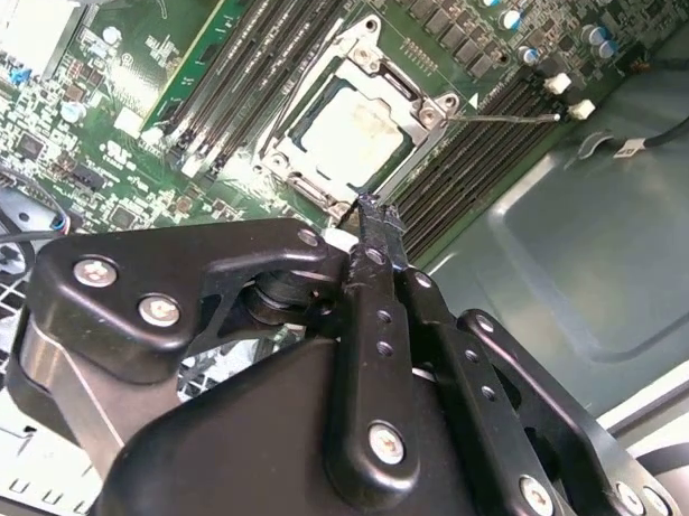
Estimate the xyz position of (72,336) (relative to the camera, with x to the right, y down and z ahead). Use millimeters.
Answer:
(-41, 12, 65)

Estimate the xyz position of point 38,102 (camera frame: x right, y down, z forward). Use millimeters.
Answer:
(-156, -80, 222)

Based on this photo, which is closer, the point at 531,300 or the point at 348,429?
the point at 348,429

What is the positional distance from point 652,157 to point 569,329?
3.46 inches

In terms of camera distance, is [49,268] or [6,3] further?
[6,3]

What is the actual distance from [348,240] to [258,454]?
8.4cm

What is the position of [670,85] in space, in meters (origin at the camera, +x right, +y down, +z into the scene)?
(0.151, -0.080, 0.204)

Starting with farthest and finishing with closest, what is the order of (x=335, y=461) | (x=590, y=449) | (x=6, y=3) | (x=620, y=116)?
(x=620, y=116)
(x=6, y=3)
(x=590, y=449)
(x=335, y=461)

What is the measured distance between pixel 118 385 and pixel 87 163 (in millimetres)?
216

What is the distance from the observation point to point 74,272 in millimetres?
67

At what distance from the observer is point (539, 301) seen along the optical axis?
19.9 centimetres

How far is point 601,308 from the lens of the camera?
6.87 inches

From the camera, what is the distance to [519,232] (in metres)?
0.238

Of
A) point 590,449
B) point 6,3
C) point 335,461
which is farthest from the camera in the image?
point 6,3

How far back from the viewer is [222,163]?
9.49 inches

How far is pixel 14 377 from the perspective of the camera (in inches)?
2.96

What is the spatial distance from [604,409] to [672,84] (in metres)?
0.158

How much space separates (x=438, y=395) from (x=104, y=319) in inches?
2.41

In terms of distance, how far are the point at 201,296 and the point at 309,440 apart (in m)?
0.031

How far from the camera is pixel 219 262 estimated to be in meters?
0.088

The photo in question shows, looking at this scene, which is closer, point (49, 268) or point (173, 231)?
point (49, 268)

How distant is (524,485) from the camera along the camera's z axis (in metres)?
0.066

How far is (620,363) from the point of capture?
0.153 metres
